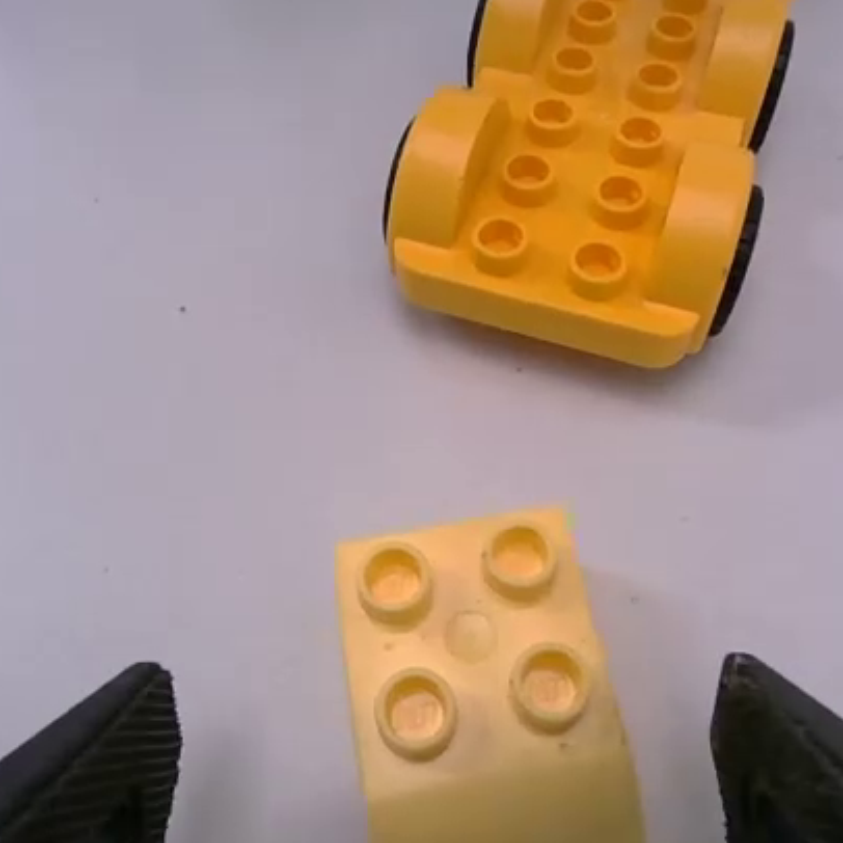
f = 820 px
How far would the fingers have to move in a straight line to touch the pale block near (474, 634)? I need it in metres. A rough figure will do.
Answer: roughly 0.01 m
